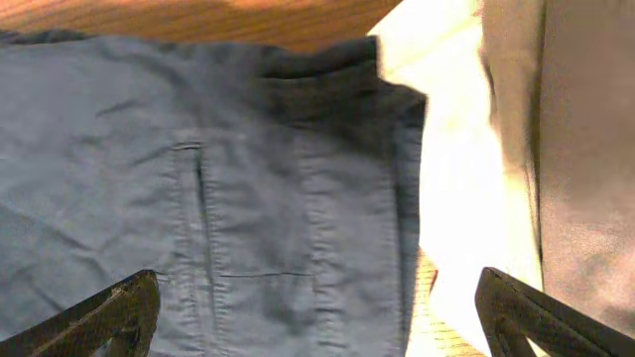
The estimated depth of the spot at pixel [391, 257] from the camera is 180 millimetres.
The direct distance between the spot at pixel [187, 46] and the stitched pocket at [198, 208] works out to 101 millimetres.
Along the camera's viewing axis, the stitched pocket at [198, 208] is 201 millimetres out.
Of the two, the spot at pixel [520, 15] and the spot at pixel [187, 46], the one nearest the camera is the spot at pixel [520, 15].
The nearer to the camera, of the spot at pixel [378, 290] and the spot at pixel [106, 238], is the spot at pixel [378, 290].
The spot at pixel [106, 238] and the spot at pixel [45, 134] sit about 84 millimetres from each other.
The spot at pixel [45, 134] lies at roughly 220 millimetres from the camera.
